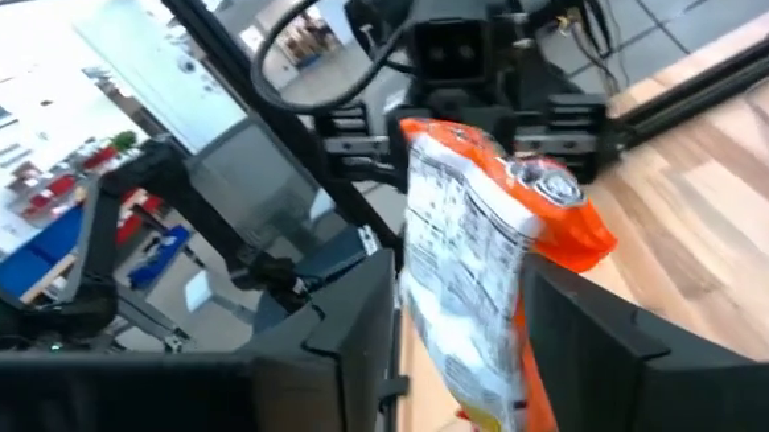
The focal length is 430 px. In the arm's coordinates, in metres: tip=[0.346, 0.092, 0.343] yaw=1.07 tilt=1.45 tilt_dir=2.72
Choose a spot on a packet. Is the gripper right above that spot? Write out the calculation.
Packet: at (500, 208)
Spot straight below the gripper: (496, 317)
Error right in the image ≈ 0.015 m
Error up in the image ≈ 0.015 m
Image right, in the arm's axes = (cos(yaw), sin(yaw)) = (cos(1.07), sin(1.07)) = (0.480, 0.877)
Image up, in the arm's axes = (-sin(yaw), cos(yaw)) = (-0.877, 0.480)
Move = error right × image right + error up × image up = 0.015 × (0.480, 0.877) + 0.015 × (-0.877, 0.480) = (-0.006, 0.020) m
New position = tip + move = (0.346, 0.092) + (-0.006, 0.020) = (0.340, 0.112) m
Distance to move = √((-0.006)² + 0.020²) = 0.021 m
Lined up (within 0.02 m)? 0.021 ≥ 0.02, so no
